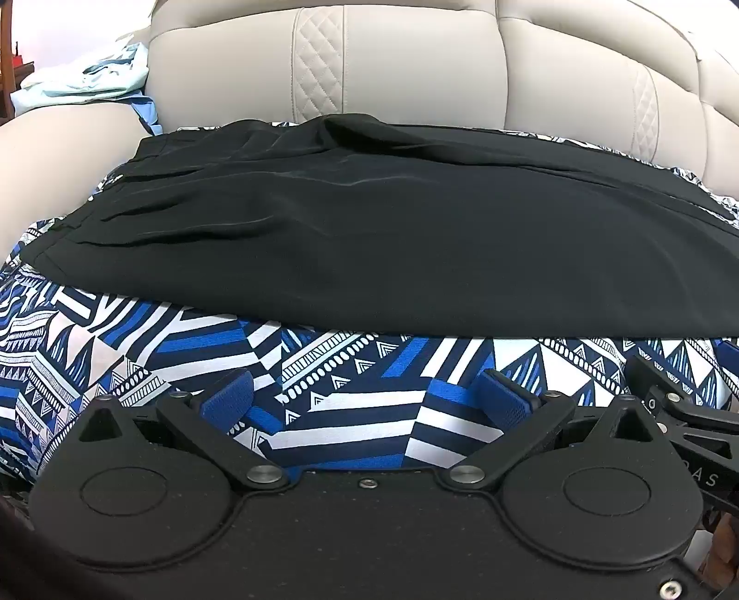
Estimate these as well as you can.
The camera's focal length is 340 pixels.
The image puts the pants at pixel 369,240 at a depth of 7.8 inches.
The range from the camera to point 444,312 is 6.6 inches.
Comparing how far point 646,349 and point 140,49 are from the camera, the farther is point 140,49.
